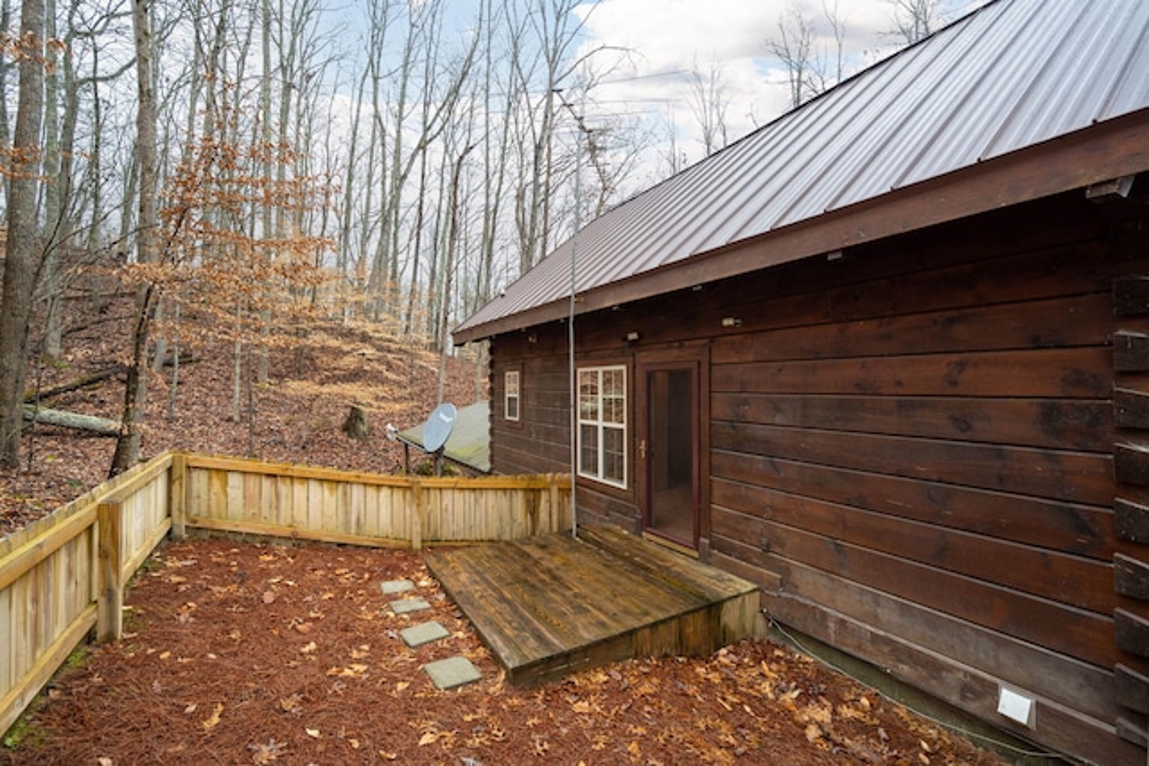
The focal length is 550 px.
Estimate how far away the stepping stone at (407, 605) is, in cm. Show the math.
Edge pixels: (391, 608), (428, 602)
Real span: about 30.2 cm
Span in the image = sqrt((428 - 391)^2 + (608 - 602)^2) = 37 px
Depth = focal length * real span / span in the image = 550 * 30.2 / 37 = 448.9 cm
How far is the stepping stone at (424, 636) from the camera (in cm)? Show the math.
Edge pixels: (403, 640), (444, 627)
Real span: about 30.4 cm
Span in the image = sqrt((444 - 403)^2 + (640 - 627)^2) = 43 px
Depth = focal length * real span / span in the image = 550 * 30.4 / 43 = 388.8 cm
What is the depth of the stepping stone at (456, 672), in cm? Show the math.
Edge pixels: (430, 679), (476, 666)
Real span: about 29.1 cm
Span in the image = sqrt((476 - 430)^2 + (679 - 666)^2) = 48 px
Depth = focal length * real span / span in the image = 550 * 29.1 / 48 = 333.4 cm
